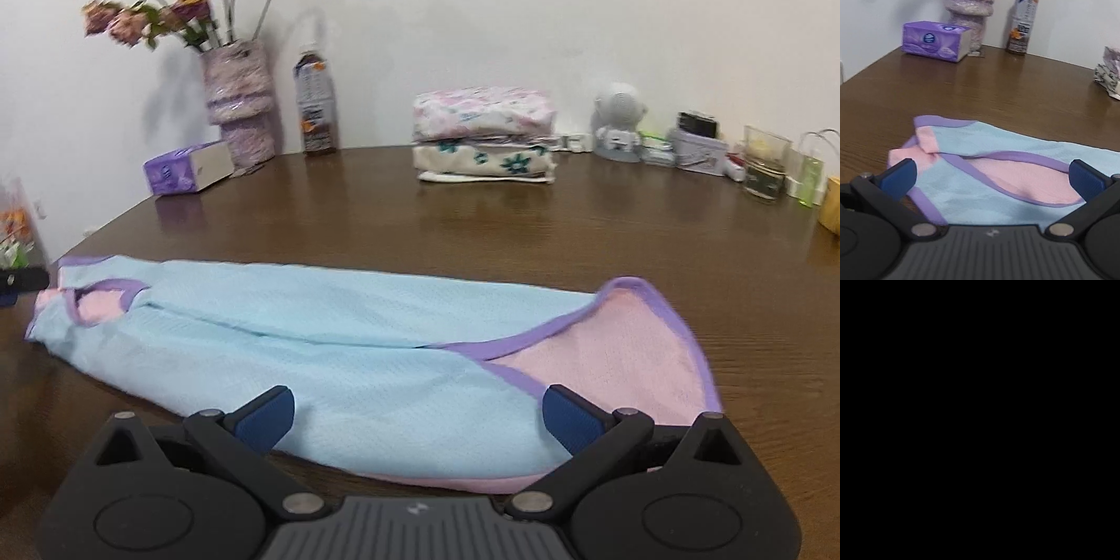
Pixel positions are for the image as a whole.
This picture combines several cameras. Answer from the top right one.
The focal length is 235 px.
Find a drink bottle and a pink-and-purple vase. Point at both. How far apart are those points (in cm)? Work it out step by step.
Drink bottle: pixel (1023, 19), depth: about 60.9 cm
Pink-and-purple vase: pixel (971, 3), depth: about 55.0 cm
Difference across the image: about 13.9 cm
Depth difference = 60.9 - 55.0 = 5.9 cm
Distance = sqrt(difference across the image^2 + depth difference^2) = sqrt(13.9^2 + 5.9^2) = 15.1 cm
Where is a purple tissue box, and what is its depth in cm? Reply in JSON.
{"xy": [935, 40], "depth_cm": 46.9}
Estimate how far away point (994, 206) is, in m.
0.182
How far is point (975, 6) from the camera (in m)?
0.556
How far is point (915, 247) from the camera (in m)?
0.051
